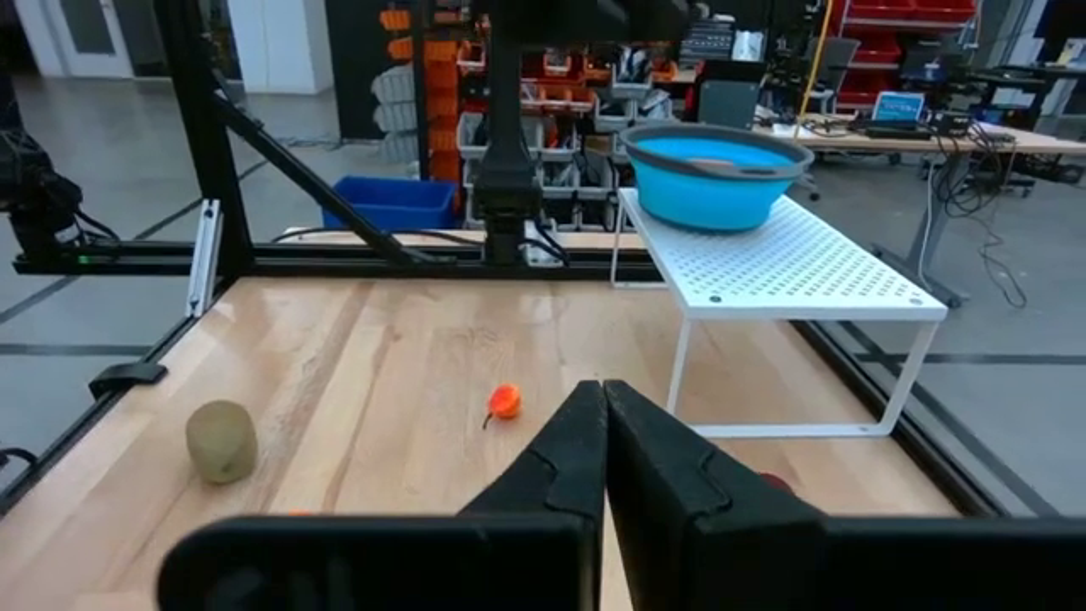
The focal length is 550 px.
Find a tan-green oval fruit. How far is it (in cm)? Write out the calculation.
Pixel: (221, 431)
Edges: (212, 403), (231, 481)
Size in the image = sqrt((231 - 212)^2 + (481 - 403)^2) = 80 px
True size ≈ 6.3 cm
Depth = focal length * true size / size in the image = 550 * 6.3 / 80 = 43.3 cm
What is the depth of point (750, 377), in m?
0.583
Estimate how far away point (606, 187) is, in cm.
228.1
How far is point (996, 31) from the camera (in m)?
4.318
